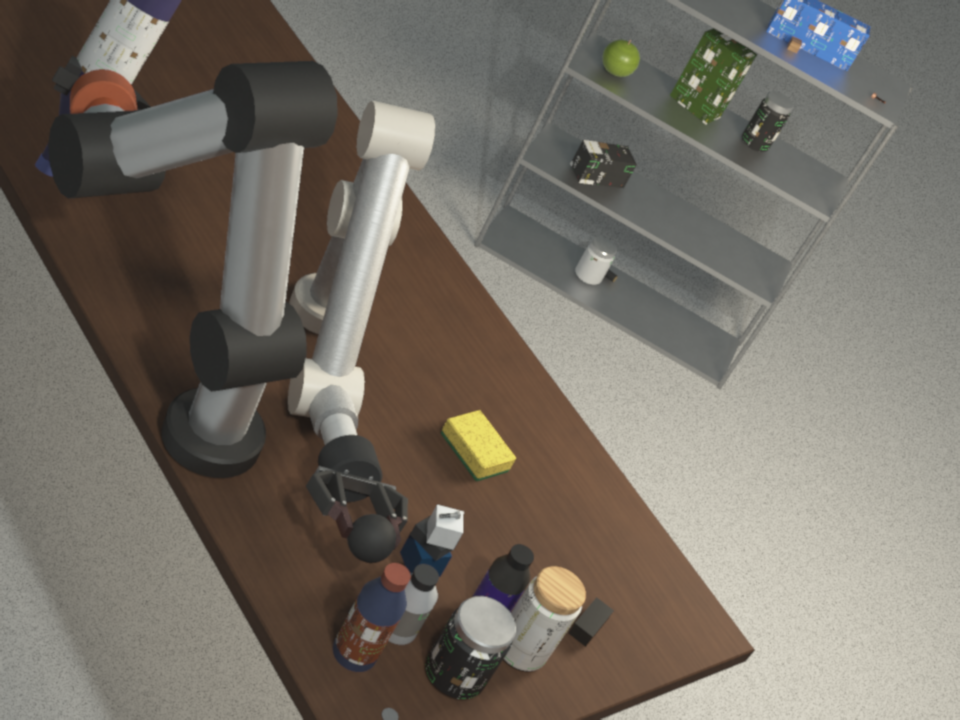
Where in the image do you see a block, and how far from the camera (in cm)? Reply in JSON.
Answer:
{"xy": [591, 622], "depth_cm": 204.1}

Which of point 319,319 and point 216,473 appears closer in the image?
point 216,473

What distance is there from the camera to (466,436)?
218.0 cm

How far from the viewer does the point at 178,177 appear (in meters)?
2.38

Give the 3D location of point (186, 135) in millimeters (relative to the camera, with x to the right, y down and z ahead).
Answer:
(-325, -248, 1820)

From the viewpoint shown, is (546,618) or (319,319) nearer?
(546,618)

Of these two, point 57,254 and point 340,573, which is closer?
point 340,573

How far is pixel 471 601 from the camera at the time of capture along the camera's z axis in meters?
1.88

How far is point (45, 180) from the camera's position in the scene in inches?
89.47

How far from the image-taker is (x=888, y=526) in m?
3.50

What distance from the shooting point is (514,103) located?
4.12 meters

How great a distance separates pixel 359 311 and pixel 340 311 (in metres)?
0.02

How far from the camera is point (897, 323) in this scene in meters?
4.06

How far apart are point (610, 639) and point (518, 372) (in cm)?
45.7

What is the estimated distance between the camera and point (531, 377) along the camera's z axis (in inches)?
92.92

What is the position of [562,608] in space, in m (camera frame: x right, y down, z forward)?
(0.095, 0.286, 1.894)

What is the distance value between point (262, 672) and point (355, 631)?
857 mm

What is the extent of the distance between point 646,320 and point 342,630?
1.91 metres
